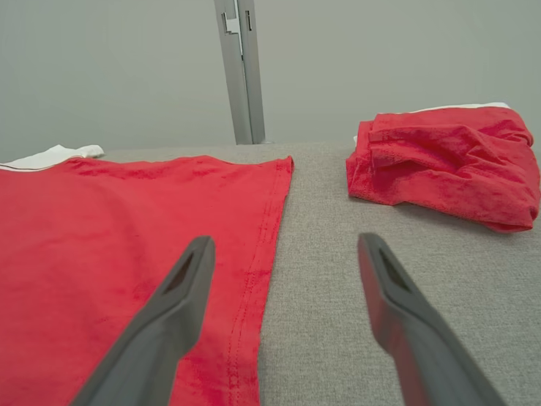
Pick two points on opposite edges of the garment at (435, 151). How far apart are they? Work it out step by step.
Physical span ≈ 16.7 cm
Edges: (358, 133), (539, 177)
Apparent span = √((539 - 358)² + (177 - 133)²) = 186 px
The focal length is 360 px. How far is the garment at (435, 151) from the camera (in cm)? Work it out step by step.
Distance from the camera = focal length · physical span / apparent span = 360 · 16.7 / 186 = 32.3 cm
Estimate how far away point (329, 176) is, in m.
0.386
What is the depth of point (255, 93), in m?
0.758
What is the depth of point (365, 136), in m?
0.379
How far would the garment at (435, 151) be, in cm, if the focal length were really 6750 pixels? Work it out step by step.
Distance from the camera = focal length · physical span / apparent span = 6750 · 16.7 / 186 = 606.0 cm
